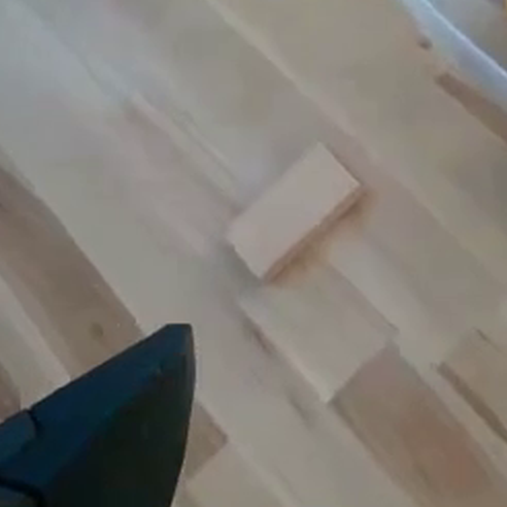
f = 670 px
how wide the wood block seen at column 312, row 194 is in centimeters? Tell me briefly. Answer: 2.9 cm wide.
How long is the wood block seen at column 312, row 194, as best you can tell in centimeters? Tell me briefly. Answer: 6.0 cm.
